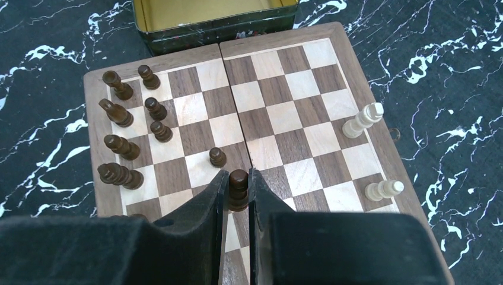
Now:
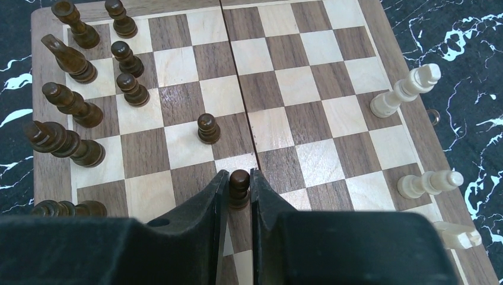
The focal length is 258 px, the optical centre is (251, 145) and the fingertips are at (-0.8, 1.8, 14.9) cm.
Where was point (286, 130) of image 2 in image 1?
[276, 153]
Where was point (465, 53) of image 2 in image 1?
[426, 76]
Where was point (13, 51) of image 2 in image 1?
[70, 103]
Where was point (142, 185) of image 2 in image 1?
[172, 201]
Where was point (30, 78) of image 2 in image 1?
[83, 123]
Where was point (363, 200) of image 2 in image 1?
[337, 204]
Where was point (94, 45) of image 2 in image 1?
[129, 97]
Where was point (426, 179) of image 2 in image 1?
[380, 187]
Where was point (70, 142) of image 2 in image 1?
[124, 175]
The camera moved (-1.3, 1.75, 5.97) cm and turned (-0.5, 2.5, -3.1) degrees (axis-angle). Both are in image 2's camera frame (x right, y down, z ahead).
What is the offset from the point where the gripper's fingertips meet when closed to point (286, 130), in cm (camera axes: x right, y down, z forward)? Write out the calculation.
In image 1: (276, 153)
Lens distortion: small
Corrected for the turn = (276, 153) rotated by (0.5, -2.5, 3.1) degrees = (264, 152)
Shift in x = 264 - 286 = -22 px
Pixels from centre = 264 - 251 = 13 px
Depth = (focal length × move right - pixels from centre × move ahead) / shift = (258 × (-1.3) - 13 × 5.97) / (-22) = (-335.4 - 77.61) / (-22) = -413.01 / (-22) = 18.8 cm
Right of the camera = (x - centre x) × depth / focal length = (286 - 251) × 18.8 / 258 = 2.6 cm
Down from the camera = (y - centre y) × depth / focal length = (130 - 145) × 18.8 / 258 = -1.1 cm
Offset = (right, down, depth) - fingertips = (2.6, -1.1, 18.8) - (-0.8, 1.8, 14.9) = (3.4, -2.9, 3.9) cm
Would the fingertips close on that exact spot? no
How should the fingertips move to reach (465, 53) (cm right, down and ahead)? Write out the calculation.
In image 1: (426, 76)
Lens distortion: small
Corrected for the turn = (426, 76) rotated by (0.5, -2.5, 3.1) degrees = (414, 85)
Shift in x = 414 - 465 = -51 px
Pixels from centre = 414 - 251 = 163 px
Depth = (focal length × move right - pixels from centre × move ahead) / shift = (258 × (-1.3) - 163 × 5.97) / (-51) = (-335.4 - 973.11) / (-51) = -1308.51 / (-51) = 25.7 cm
Right of the camera ≈ 21.6 cm
Down from the camera ≈ -9.2 cm
Offset = (right, down, depth) - fingertips = (21.6, -9.2, 25.7) - (-0.8, 1.8, 14.9) = (22.4, -11.0, 10.8) cm
Would the fingertips close on that exact spot? no
